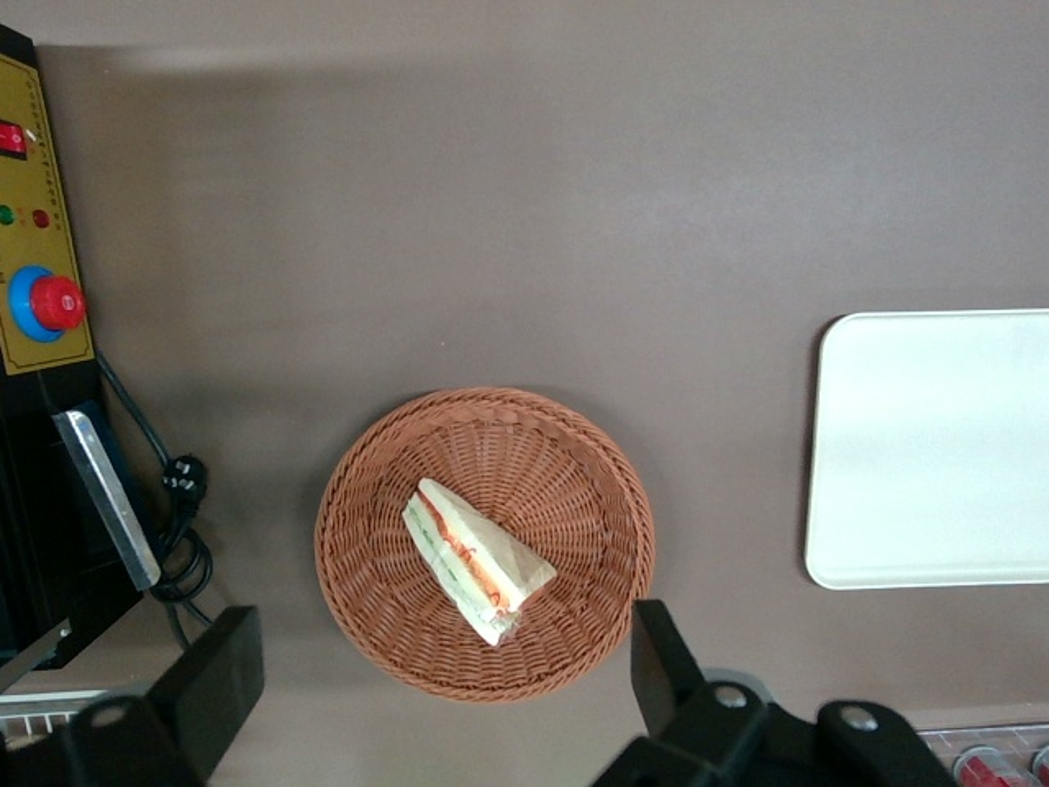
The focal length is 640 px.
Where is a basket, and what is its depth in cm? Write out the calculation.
Position in the image: (533, 466)
Edge pixels: (315, 545), (653, 545)
Size in pixels = 653 - 315 = 338 px
True size ≈ 29.1 cm
Depth = focal length * true size / size in pixels = 640 * 29.1 / 338 = 55.1 cm
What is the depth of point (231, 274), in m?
0.55
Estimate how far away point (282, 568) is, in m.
0.60
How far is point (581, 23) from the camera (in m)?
0.51
